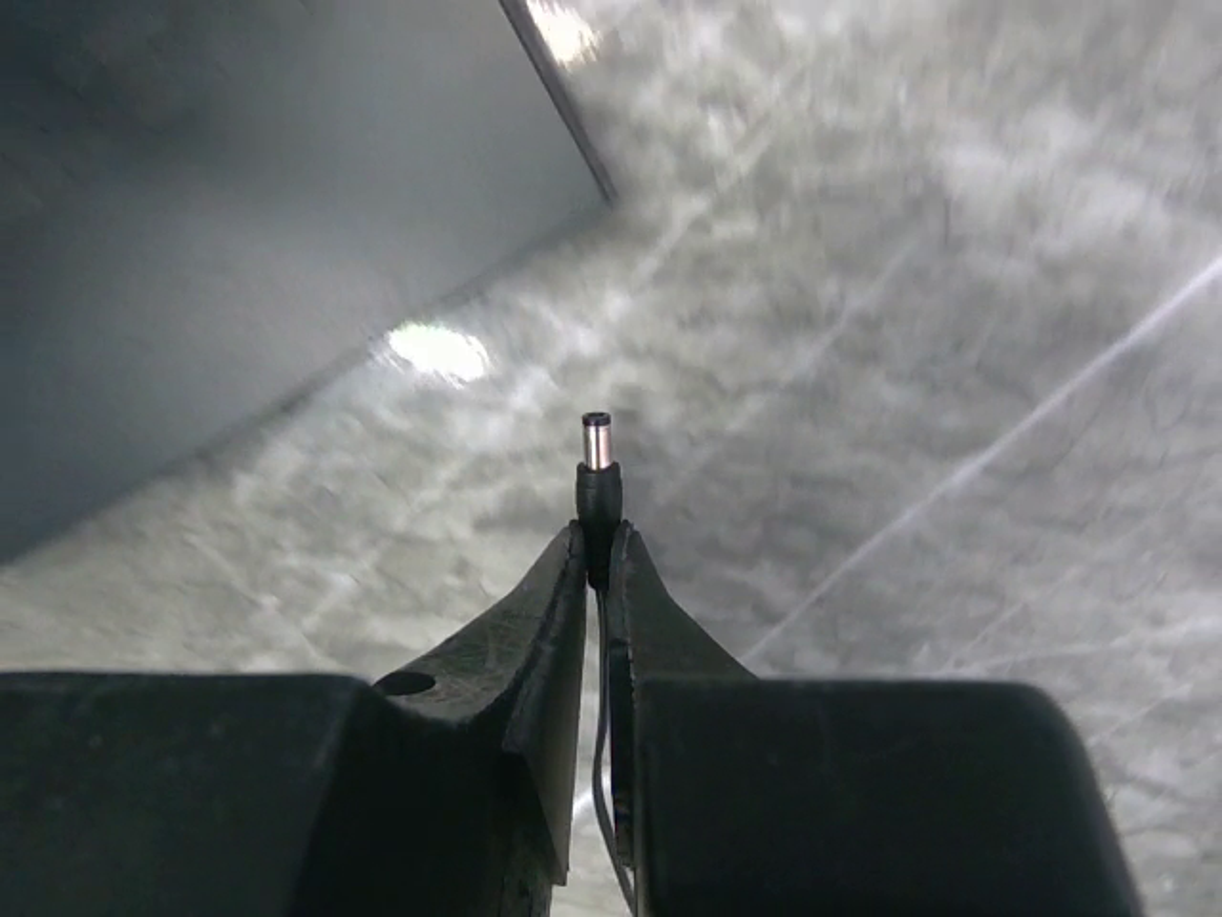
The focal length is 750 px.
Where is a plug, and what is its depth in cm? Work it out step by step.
Location: (596, 457)
Endpoints: (598, 413), (598, 591)
Span in the image = 591 - 413 = 178 px
Real span ≈ 3.3 cm
Depth = focal length * real span / span in the image = 750 * 3.3 / 178 = 13.9 cm
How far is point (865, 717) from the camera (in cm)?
3.4
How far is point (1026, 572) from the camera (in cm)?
15.7
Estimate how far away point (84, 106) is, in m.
0.110
